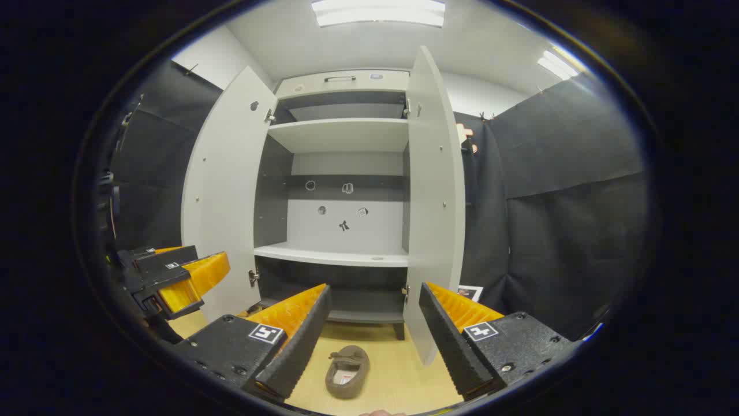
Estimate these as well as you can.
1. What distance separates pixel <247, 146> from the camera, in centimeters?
That's 41.1 centimeters.
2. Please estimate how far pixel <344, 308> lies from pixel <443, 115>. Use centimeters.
Straight line: 58.9 centimeters.
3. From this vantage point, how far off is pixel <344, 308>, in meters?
0.484 meters from the camera.
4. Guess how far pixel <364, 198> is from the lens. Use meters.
It's roughly 0.746 meters from the lens.
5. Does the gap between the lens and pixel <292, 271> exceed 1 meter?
No.
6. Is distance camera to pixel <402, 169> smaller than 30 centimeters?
No.
